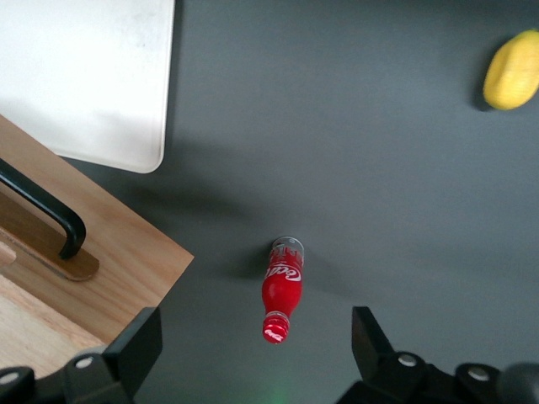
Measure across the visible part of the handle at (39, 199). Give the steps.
Physical size ≈ 7.0 cm
Edge pixels: (17, 170), (79, 249)
Size in pixels = √((79 − 17)² + (249 − 170)²) = 100 px
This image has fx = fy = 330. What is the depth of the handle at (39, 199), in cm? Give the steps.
Distance = focal length × physical size ÷ size in pixels = 330 × 7.0 ÷ 100 = 23.1 cm
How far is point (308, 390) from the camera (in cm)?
63.0
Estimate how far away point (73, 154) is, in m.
0.499
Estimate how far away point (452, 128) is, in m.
0.435
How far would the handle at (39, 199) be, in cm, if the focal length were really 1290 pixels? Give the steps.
Distance = focal length × physical size ÷ size in pixels = 1290 × 7.0 ÷ 100 = 90.3 cm
